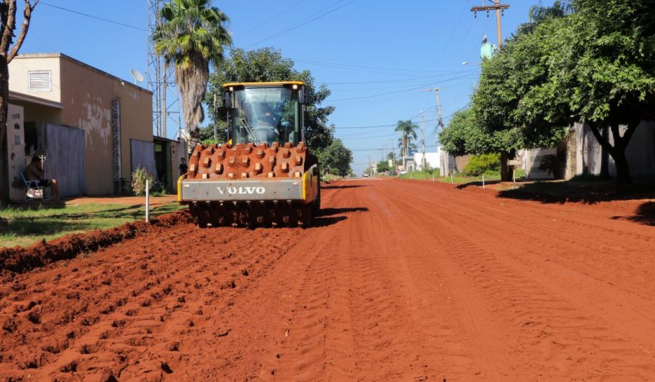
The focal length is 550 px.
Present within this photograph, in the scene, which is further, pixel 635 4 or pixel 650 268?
pixel 635 4

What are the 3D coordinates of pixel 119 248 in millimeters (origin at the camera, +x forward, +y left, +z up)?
(9031, 3441, -945)

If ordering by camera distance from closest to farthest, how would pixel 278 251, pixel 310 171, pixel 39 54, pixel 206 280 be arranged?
pixel 206 280 → pixel 278 251 → pixel 310 171 → pixel 39 54

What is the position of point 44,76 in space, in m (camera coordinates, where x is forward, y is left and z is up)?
(19.55, 10.15, 4.10)

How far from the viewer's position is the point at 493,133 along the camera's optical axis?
26.4 metres

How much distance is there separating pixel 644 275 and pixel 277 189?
20.6 ft

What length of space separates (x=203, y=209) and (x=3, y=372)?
303 inches

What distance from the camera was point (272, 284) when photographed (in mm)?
6461

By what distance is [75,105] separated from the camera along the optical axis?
2053cm

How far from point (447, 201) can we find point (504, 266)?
14.3m

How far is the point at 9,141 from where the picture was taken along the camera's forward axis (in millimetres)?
16297

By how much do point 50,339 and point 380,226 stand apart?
28.2 feet

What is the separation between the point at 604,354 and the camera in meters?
4.02

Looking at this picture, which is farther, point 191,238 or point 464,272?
point 191,238

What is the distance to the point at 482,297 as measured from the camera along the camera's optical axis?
18.7 feet

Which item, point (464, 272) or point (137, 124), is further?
point (137, 124)

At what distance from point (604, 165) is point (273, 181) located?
66.3 ft

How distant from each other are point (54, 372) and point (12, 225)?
7938 mm

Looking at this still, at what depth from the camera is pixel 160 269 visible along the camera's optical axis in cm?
718

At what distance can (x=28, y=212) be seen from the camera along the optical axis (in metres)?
13.4

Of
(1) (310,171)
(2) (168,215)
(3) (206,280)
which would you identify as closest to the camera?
(3) (206,280)

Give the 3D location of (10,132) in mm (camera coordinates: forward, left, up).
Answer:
(16422, 9545, 1751)

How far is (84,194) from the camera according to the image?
20.9 metres
